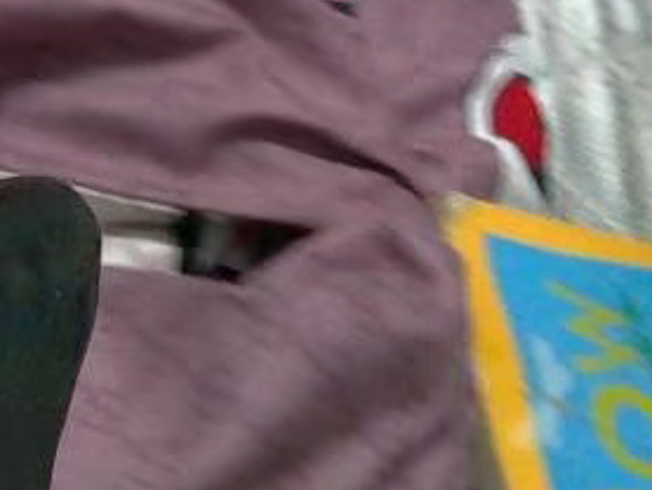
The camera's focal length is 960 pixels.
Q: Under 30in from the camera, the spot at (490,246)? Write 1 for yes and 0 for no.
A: 1
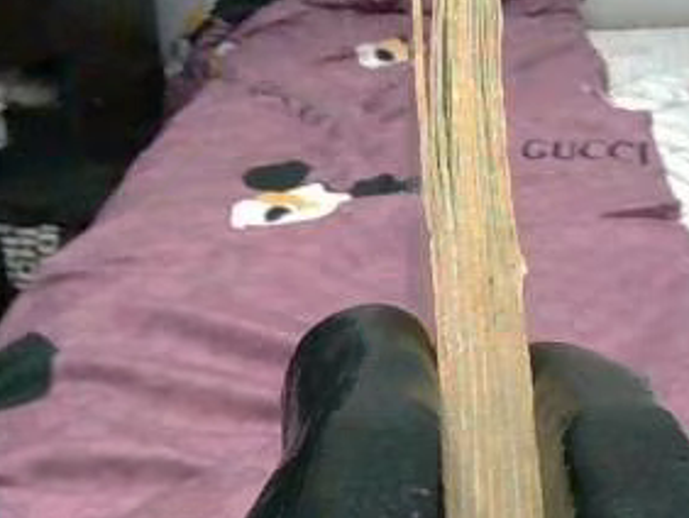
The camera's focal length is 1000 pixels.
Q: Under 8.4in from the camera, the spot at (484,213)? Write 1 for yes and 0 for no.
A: 1
